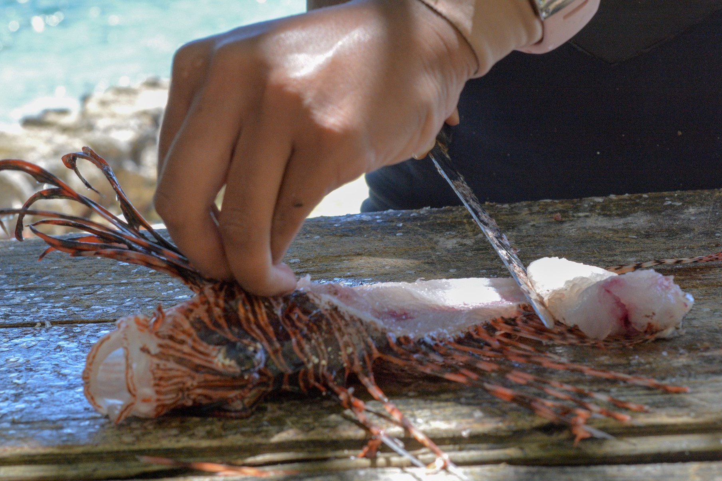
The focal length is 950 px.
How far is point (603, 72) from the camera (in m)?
0.383
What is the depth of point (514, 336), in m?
0.286
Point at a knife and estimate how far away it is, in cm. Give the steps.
Position in the image: (487, 223)
Endpoints: (436, 138), (551, 326)
Size in the image = sqrt((551 - 436)^2 + (326 - 138)^2) = 220 px
Actual size ≈ 7.5 cm
Depth = focal length * actual size / size in the image = 950 * 7.5 / 220 = 32.4 cm
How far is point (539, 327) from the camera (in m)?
0.288
